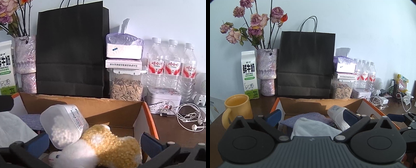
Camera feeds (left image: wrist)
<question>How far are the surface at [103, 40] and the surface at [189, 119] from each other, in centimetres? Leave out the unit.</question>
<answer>34.3</answer>
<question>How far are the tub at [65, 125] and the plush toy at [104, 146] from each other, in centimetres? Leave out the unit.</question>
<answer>6.6</answer>
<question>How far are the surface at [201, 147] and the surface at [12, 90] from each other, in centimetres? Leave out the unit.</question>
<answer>59.7</answer>
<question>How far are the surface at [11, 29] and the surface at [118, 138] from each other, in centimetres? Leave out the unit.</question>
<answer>55.4</answer>
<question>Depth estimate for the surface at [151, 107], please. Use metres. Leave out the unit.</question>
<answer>0.391</answer>
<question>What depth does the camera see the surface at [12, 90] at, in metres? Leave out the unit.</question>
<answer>0.483</answer>
